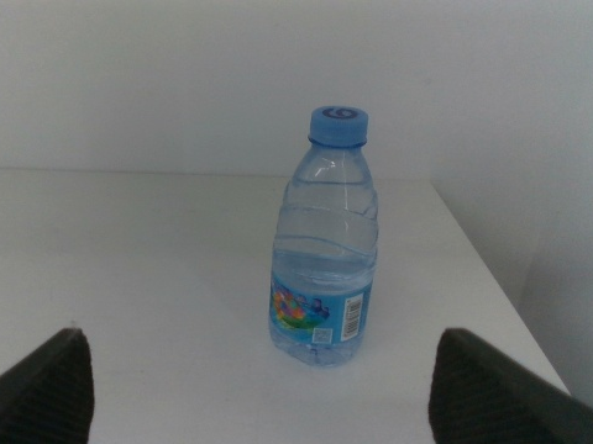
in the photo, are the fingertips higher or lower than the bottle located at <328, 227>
lower
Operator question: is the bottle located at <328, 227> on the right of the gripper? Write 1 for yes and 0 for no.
1
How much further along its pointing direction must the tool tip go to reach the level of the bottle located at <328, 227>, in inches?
8.0 inches
